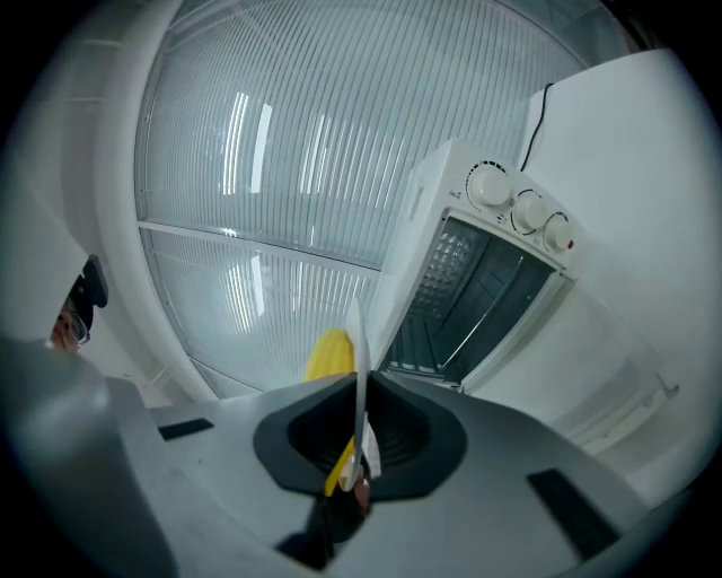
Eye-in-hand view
farther from camera (the spot at pixel (318, 281) vs the spot at pixel (216, 364)) - the spot at pixel (216, 364)
distance camera to the spot at pixel (267, 230) - 19.1 in
the spot at pixel (329, 382) camera distance - 3.4 in
distance the spot at pixel (329, 382) to the spot at pixel (500, 309) - 14.1 in
measured depth of the spot at pixel (272, 330) - 27.5 in
less depth (the spot at pixel (500, 309) vs the spot at pixel (210, 219)) - the spot at pixel (500, 309)
